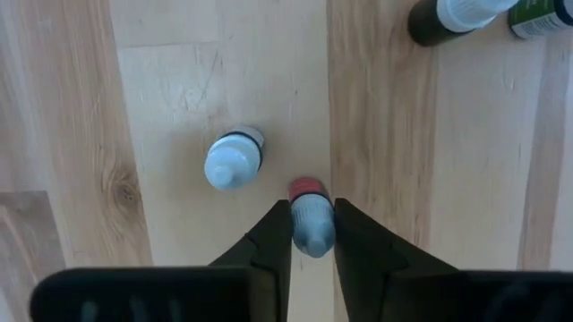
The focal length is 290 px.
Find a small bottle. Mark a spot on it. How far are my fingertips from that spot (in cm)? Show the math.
Where the fingertips would meet: pixel (315, 214), depth ≈ 11.0 cm
Small bottle: pixel (234, 161), depth ≈ 8.5 cm
Ahead = object depth - fingertip depth = 8.5 - 11.0 = -2.5 cm
Right of the fingertips ≈ -2.6 cm
Down from the fingertips ≈ -2.0 cm
Total distance = √(ahead² + right² + down²) = √((-2.5)² + (-2.6)² + (-2.0)²) = 4.1 cm
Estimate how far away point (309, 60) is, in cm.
11.9
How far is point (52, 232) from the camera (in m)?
0.14
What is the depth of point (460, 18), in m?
0.09
